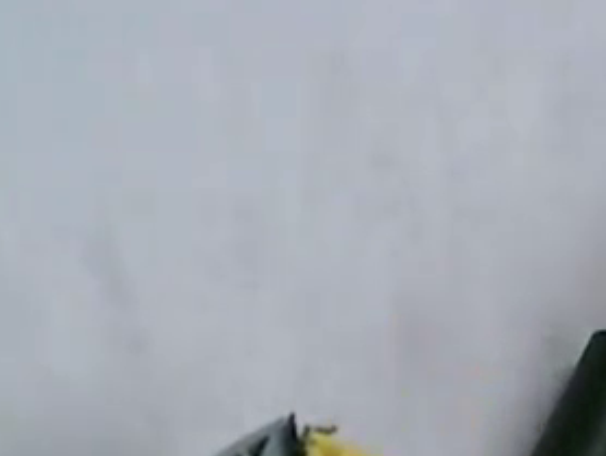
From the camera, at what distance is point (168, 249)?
0.725 ft

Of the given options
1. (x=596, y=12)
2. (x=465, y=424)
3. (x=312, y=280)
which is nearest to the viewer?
(x=465, y=424)

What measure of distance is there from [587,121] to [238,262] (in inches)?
3.35

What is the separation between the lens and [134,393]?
0.671ft

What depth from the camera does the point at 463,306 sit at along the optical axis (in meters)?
0.203

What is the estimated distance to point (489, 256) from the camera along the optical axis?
208 mm

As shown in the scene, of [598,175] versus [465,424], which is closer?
[465,424]

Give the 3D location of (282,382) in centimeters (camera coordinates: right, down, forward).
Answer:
(-0.4, 3.2, 20.1)

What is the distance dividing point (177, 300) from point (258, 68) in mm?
64

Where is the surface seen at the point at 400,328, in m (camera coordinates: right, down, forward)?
(0.020, 0.021, 0.203)

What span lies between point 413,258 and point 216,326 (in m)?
0.044

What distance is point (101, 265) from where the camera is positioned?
222 mm

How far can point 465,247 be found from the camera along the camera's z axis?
0.689ft

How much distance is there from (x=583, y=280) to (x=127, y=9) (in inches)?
5.32

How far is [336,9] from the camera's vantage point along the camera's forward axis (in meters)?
0.250

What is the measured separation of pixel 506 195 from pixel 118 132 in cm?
9.3

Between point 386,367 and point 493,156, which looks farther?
point 493,156

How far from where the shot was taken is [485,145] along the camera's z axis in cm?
22.2

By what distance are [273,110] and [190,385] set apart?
0.231 feet

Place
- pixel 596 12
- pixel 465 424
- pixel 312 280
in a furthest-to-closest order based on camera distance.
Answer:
pixel 596 12 → pixel 312 280 → pixel 465 424

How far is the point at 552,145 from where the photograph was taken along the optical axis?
8.65 inches

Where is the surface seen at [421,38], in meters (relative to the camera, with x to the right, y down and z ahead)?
(0.029, -0.046, 0.241)
